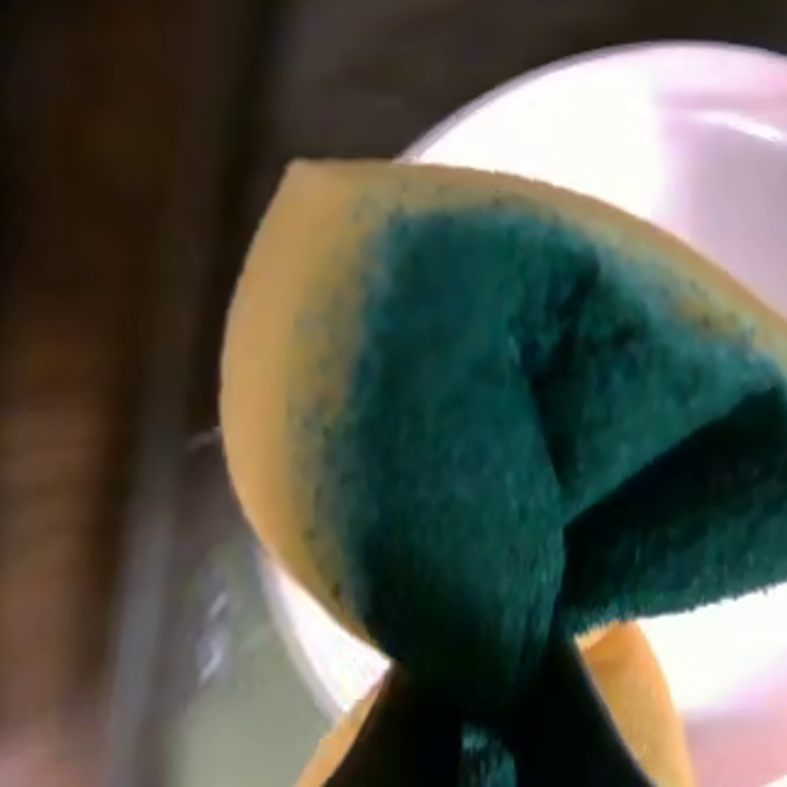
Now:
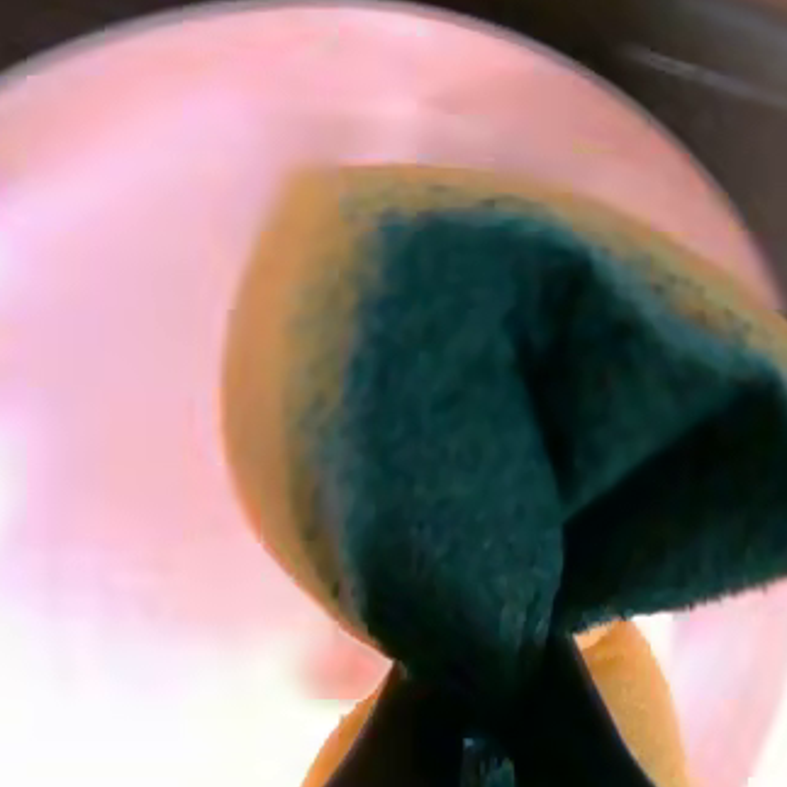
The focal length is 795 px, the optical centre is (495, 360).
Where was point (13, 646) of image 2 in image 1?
hidden
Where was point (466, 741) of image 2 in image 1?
on the gripper
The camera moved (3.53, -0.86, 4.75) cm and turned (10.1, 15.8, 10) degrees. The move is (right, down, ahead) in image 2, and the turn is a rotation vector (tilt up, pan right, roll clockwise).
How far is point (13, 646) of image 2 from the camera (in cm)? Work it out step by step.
Match in image 1: hidden, so can't triangulate
Estimated depth: about 13.2 cm
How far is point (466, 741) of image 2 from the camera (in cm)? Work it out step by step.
Match in image 1: it moves with the camera, so can't triangulate
Estimated depth: about 6.3 cm
